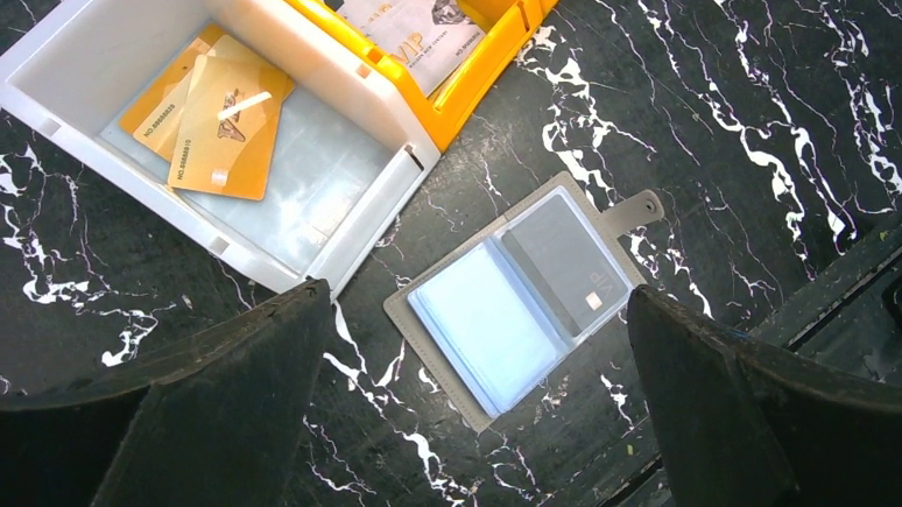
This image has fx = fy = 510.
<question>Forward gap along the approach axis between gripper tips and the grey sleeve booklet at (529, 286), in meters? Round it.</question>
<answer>0.11 meters</answer>
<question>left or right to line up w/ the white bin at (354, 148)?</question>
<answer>Left</answer>
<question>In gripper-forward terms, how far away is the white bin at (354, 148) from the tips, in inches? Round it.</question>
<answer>7 inches</answer>
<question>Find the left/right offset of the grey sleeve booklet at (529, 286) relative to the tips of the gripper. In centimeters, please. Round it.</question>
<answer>Right by 3 centimeters</answer>
